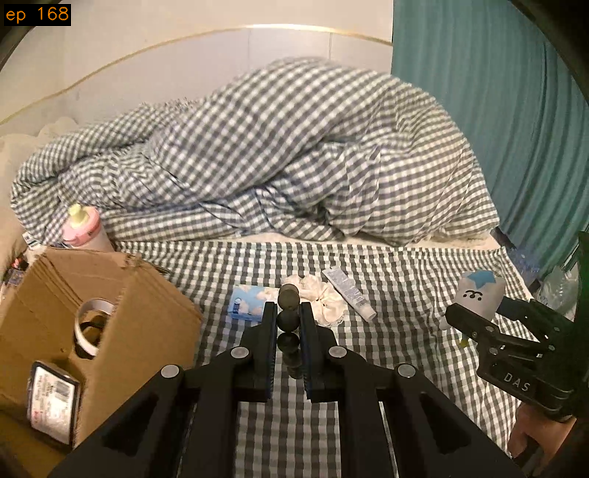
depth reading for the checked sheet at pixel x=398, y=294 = 342 mm.
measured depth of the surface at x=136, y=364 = 142 mm.
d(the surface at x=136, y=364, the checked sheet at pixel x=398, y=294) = 371 mm.
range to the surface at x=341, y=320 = 308 mm.
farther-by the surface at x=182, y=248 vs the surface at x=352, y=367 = 347 mm.
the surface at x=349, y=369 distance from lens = 67 mm.
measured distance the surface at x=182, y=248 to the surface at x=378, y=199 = 372 mm.
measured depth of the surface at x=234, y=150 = 333 mm.
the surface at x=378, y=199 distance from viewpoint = 349 mm.
